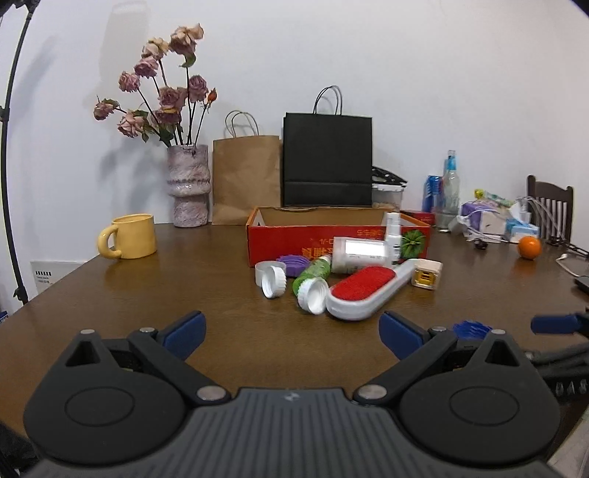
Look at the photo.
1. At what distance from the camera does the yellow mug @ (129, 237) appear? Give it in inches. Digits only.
18.4
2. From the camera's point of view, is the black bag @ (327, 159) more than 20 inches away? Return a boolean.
true
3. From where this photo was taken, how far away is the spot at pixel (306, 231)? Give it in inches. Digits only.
17.0
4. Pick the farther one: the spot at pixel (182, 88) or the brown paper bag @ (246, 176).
brown paper bag @ (246, 176)
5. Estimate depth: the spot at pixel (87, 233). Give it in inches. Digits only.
33.2
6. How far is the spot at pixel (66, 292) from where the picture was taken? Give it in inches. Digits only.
12.8
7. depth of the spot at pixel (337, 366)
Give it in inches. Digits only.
8.8
